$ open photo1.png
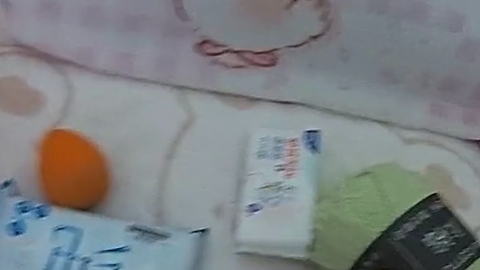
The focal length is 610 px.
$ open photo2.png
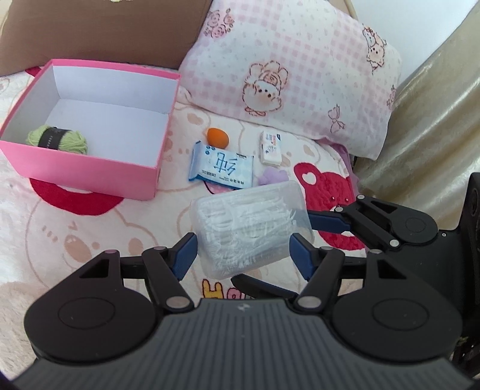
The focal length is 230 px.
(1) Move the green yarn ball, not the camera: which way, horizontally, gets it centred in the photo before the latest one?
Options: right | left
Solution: left
